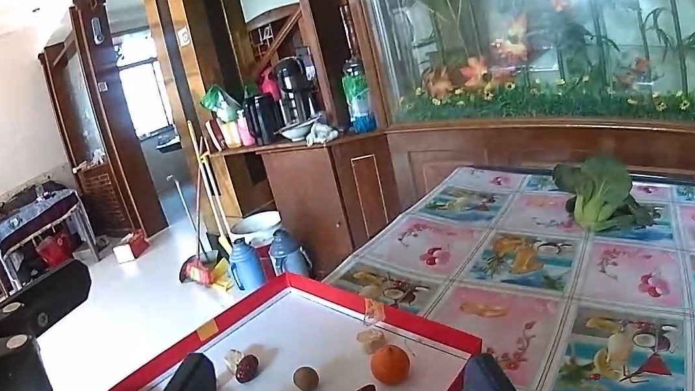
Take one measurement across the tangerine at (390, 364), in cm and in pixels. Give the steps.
Actual span ≈ 3.5 cm
Edge pixels: (390, 344), (390, 385)
Apparent span = 385 - 344 = 41 px
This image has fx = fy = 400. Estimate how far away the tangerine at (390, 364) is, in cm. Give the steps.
Depth = focal length × actual span / apparent span = 400 × 3.5 / 41 = 34.1 cm
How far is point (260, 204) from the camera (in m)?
2.343
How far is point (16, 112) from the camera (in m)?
3.368
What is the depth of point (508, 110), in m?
1.312
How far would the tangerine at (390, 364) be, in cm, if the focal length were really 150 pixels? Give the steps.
Depth = focal length × actual span / apparent span = 150 × 3.5 / 41 = 12.8 cm
